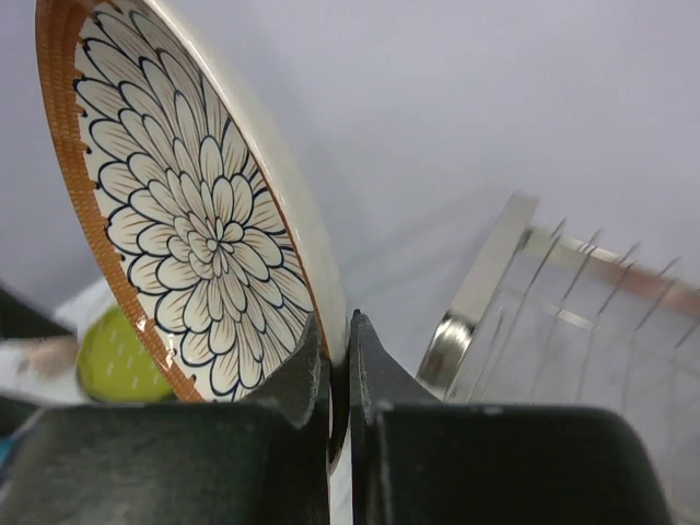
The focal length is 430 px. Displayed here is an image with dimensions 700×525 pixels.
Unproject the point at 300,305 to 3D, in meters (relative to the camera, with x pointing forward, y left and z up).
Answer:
(0.182, 0.020, -0.018)

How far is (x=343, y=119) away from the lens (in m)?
0.456

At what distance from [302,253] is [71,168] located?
0.605 ft

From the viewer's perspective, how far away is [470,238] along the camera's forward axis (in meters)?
0.456

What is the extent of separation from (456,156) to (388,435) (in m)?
0.409

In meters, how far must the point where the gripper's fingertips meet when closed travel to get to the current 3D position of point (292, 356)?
0.047

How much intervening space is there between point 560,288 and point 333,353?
39.4cm

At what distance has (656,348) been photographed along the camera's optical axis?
416mm

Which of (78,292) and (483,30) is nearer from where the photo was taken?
(483,30)

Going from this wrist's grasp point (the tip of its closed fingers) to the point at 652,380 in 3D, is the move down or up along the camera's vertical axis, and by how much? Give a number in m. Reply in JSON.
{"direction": "down", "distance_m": 0.100}

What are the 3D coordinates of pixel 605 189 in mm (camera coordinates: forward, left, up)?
(356, -216, 62)

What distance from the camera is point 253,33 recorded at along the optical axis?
1.499 ft

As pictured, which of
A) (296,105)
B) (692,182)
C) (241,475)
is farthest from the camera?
(296,105)

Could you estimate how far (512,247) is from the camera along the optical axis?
0.324m

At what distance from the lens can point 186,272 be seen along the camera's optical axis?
9.33 inches

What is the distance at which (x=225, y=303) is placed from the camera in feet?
0.750

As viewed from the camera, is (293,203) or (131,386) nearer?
(293,203)

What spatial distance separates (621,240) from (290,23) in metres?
0.376

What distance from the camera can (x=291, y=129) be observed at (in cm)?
50.1

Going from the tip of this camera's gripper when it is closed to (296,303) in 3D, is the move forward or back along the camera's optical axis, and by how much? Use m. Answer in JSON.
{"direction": "forward", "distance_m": 0.035}

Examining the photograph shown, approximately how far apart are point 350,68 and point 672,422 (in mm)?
503

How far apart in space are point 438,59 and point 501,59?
5.4 centimetres

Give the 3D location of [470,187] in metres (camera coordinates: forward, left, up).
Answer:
(0.422, -0.121, 0.075)

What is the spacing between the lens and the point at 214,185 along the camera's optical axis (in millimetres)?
191

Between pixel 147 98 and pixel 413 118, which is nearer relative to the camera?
pixel 147 98

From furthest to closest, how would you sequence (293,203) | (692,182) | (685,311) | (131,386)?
1. (131,386)
2. (685,311)
3. (692,182)
4. (293,203)

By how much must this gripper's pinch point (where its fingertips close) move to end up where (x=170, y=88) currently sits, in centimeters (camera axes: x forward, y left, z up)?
(2.3, 7.0, 9.2)
